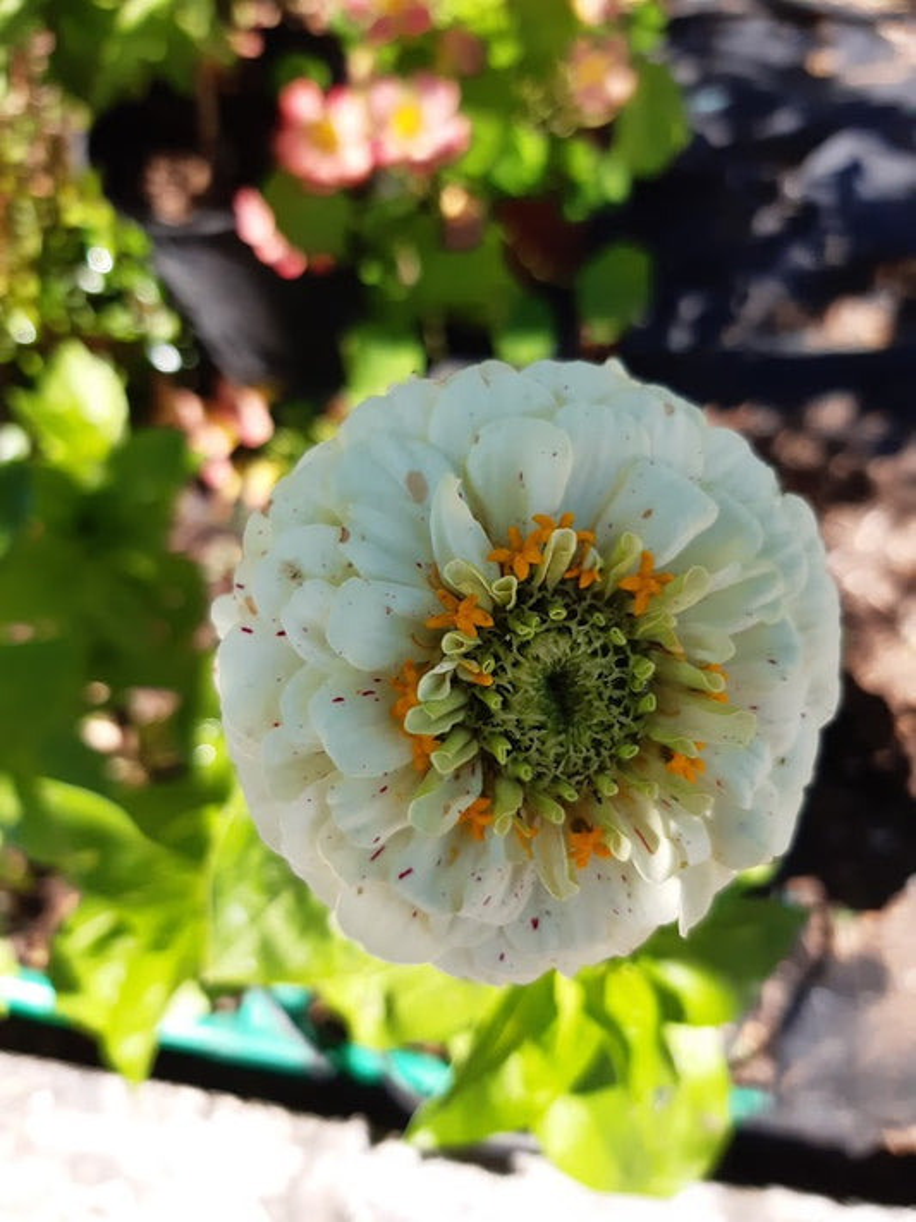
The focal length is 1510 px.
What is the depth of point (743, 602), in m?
0.190
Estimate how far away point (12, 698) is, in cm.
26.6
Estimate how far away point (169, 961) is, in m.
0.256
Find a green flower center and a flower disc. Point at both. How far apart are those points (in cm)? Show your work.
Green flower center: pixel (561, 690), depth ≈ 20.3 cm
Flower disc: pixel (525, 665), depth ≈ 19.9 cm
Difference across the image ≈ 0.6 cm
Depth difference = 20.3 − 19.9 = 0.4 cm
Straight-line distance = √(difference across the image² + depth difference²) = √(0.6² + 0.4²) = 0.7 cm
